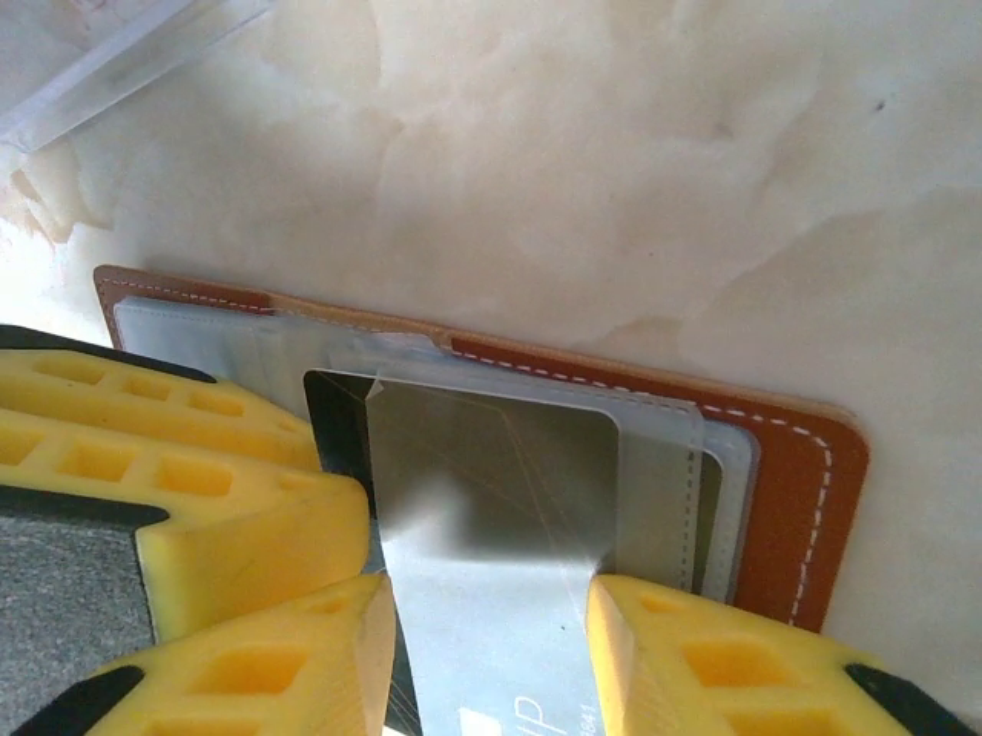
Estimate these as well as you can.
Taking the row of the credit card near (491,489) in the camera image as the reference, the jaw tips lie below it.
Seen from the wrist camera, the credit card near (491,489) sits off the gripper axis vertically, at 0.6 inches up.
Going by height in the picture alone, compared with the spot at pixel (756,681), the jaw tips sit higher.
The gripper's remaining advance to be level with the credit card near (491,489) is 0.4 inches.
